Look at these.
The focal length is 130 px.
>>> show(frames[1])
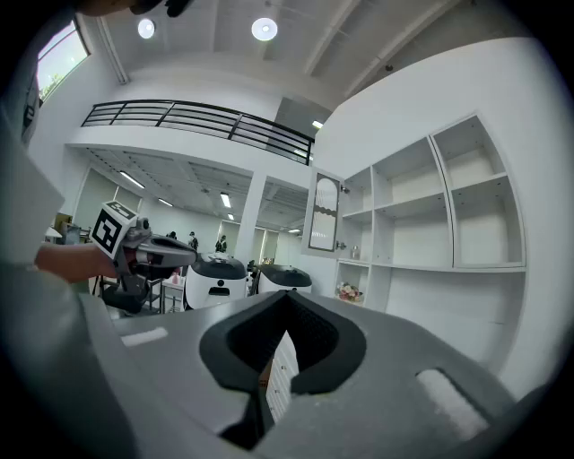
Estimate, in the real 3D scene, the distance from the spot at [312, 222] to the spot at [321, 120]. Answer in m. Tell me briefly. 3.64 metres or so.
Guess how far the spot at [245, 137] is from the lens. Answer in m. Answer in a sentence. Its depth is about 2.11 metres.
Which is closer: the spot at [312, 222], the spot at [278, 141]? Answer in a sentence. It's the spot at [312, 222].
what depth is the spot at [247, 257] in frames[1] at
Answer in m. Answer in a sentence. The camera is 1.77 metres from the spot at [247, 257] in frames[1].
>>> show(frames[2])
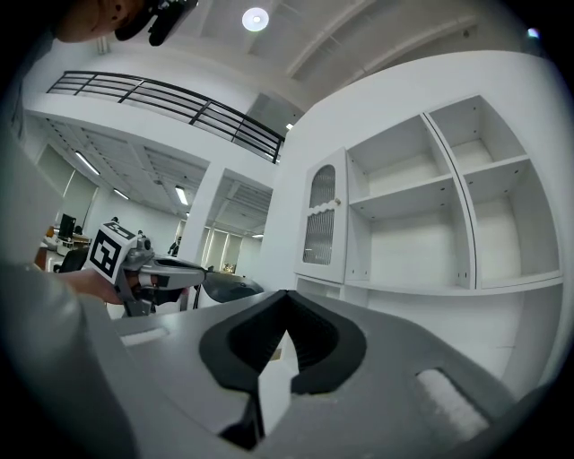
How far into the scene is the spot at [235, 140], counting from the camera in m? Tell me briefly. 1.96 metres or so.
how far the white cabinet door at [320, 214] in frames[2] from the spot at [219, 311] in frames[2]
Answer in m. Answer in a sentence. The distance is about 0.61 metres.
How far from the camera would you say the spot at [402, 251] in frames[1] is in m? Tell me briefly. 0.69 metres from the camera.
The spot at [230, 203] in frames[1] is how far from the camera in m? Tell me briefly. Roughly 3.65 metres.
